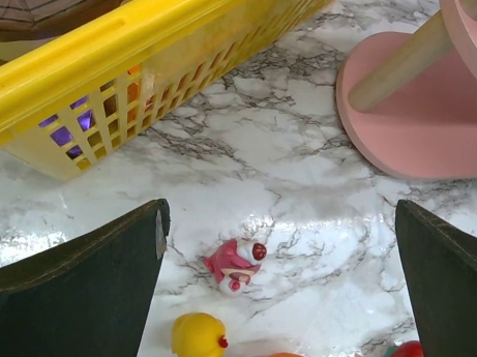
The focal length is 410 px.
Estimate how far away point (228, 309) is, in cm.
35.4
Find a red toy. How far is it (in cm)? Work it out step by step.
Location: (236, 261)
Edges: (224, 243), (250, 278)
Span in pixels = sqrt((250 - 224)^2 + (278 - 243)^2) = 44 px
True span: about 3.5 cm
Distance = focal length * true span / span in pixels = 410 * 3.5 / 44 = 32.6 cm
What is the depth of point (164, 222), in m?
0.15
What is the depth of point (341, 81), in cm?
43.5
